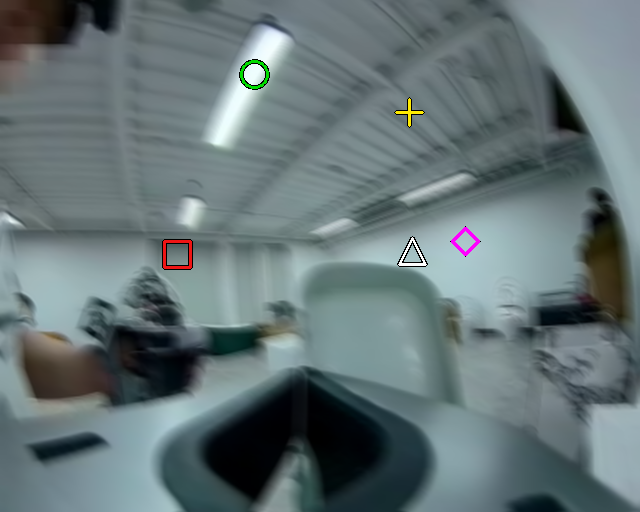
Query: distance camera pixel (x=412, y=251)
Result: The camera is separated from pixel (x=412, y=251) by 4.77 m.
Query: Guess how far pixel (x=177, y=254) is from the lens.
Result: From the lens, pixel (x=177, y=254) is about 4.33 m away.
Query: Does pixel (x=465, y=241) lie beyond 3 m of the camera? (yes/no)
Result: yes
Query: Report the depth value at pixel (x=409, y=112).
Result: The image puts pixel (x=409, y=112) at a depth of 2.07 m.
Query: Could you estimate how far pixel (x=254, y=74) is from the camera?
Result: The depth of pixel (x=254, y=74) is 1.14 m.
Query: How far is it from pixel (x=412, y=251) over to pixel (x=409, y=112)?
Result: distance from pixel (x=412, y=251) to pixel (x=409, y=112) is roughly 3.24 m
